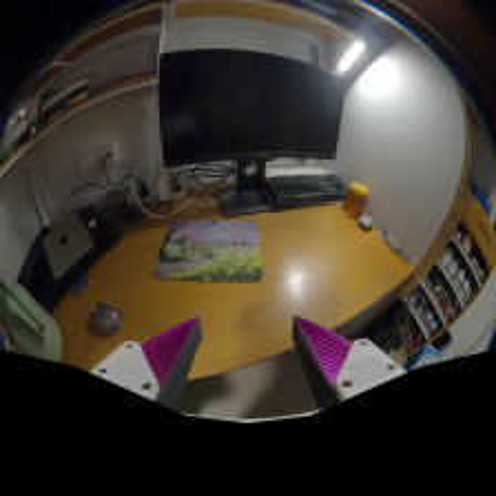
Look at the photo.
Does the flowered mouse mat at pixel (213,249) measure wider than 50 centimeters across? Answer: no
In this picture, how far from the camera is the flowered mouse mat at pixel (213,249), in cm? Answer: Roughly 49.4 centimeters from the viewpoint.
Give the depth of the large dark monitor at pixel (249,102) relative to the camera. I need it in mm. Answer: Estimated at 385 millimeters.
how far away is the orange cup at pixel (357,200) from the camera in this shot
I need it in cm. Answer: Roughly 60.7 centimeters.
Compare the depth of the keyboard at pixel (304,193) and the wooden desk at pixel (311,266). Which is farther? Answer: That would be the keyboard.
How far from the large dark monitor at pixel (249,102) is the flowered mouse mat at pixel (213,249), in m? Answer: Around 0.392 meters.
